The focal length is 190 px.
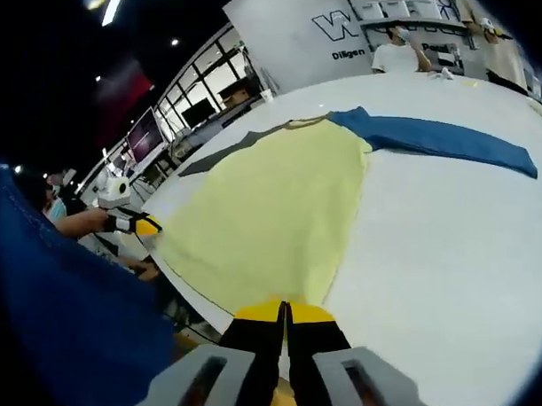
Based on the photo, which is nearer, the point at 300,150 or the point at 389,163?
the point at 389,163

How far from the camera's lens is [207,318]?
152mm

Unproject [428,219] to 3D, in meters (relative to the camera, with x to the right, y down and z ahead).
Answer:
(0.138, 0.012, 0.121)

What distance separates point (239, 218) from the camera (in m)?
0.24

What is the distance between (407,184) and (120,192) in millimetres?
499

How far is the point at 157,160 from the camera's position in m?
0.81

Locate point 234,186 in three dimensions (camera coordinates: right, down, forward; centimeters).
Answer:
(-6.3, -2.9, 32.1)

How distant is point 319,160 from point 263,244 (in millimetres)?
150

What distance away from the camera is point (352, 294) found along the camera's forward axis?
0.376 ft

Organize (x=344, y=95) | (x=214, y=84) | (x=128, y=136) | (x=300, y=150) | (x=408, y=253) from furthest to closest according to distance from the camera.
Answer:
1. (x=214, y=84)
2. (x=128, y=136)
3. (x=344, y=95)
4. (x=300, y=150)
5. (x=408, y=253)

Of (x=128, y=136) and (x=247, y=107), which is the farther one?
(x=247, y=107)

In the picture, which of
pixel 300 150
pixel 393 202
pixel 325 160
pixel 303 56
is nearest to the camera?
pixel 393 202

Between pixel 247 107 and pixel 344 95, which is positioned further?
pixel 247 107

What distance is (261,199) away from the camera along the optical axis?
9.97 inches

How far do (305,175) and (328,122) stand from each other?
0.615 ft

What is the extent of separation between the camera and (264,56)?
222.2 cm

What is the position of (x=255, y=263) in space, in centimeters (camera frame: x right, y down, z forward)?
(-1.5, 5.9, 17.6)

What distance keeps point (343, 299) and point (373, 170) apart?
155mm

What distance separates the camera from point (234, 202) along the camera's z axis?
28.2 cm

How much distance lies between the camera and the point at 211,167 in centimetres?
50.1

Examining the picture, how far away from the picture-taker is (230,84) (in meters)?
3.34

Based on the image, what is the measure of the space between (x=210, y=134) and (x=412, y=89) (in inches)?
99.85

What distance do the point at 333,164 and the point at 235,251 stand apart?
0.17 metres
